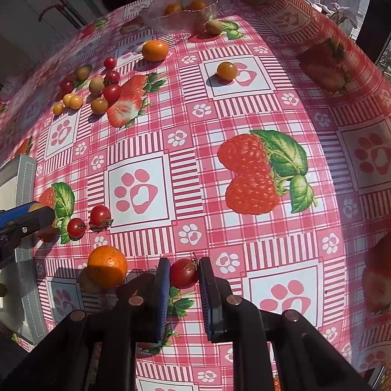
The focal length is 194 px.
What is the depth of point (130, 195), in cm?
18.8
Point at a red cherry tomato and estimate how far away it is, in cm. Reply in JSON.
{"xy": [183, 272], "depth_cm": 11.1}
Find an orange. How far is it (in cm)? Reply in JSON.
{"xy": [107, 266], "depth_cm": 15.6}
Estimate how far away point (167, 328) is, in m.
0.16
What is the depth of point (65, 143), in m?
0.23
